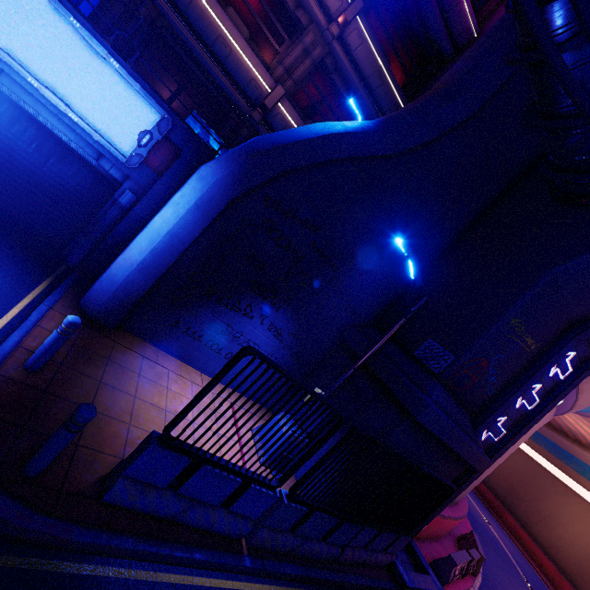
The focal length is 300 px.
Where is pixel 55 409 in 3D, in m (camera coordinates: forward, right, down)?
(4.40, -3.57, 1.71)

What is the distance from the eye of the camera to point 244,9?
468 inches

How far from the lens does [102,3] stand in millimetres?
10445

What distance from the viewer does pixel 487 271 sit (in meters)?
8.24

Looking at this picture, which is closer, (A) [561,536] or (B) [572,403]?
(B) [572,403]

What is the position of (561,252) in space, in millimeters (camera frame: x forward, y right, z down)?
(7223, 6534, -1050)

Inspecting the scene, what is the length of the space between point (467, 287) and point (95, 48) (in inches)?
411

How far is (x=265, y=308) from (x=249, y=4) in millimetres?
12549

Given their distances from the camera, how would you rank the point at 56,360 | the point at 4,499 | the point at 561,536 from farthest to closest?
the point at 561,536 → the point at 56,360 → the point at 4,499

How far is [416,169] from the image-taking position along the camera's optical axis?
816 cm

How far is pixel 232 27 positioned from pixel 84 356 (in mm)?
12573

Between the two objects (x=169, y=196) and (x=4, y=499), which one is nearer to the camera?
(x=4, y=499)

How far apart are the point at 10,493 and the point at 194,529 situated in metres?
2.51

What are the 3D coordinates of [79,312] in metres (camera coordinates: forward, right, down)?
(6.52, -4.76, 0.38)

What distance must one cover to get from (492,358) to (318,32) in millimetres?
14354

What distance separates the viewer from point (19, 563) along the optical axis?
3062 millimetres

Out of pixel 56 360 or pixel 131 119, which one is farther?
pixel 131 119

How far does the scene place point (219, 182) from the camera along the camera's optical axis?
6.37 metres

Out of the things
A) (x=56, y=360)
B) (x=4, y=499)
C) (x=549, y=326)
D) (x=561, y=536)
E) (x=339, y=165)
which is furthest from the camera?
(x=561, y=536)

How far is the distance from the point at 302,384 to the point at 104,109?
291 inches

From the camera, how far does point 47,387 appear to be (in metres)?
4.57

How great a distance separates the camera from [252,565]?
4.86m

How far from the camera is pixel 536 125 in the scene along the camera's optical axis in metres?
6.77
